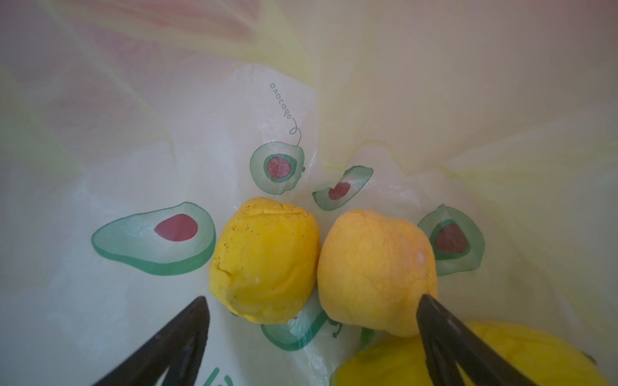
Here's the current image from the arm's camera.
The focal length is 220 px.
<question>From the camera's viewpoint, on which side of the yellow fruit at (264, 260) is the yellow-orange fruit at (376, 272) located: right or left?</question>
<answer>right</answer>
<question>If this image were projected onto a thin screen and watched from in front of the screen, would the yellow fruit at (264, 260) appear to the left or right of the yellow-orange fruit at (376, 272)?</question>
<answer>left</answer>
